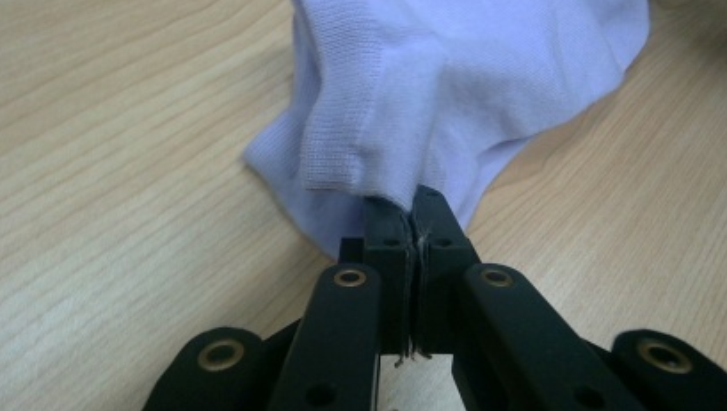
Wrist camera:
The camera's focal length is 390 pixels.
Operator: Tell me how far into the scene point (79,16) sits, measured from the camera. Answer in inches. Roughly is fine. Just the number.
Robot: 6
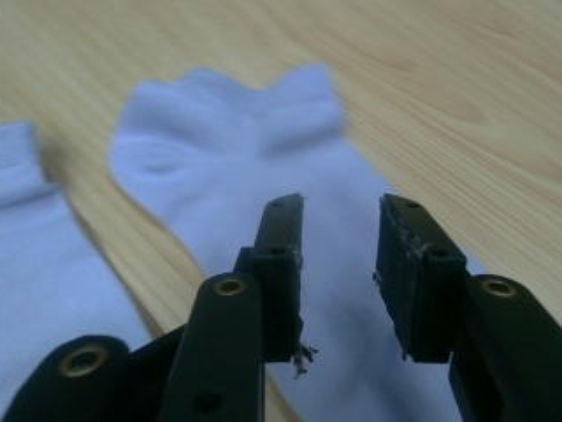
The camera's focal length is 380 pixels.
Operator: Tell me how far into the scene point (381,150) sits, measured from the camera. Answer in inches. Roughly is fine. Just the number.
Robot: 7
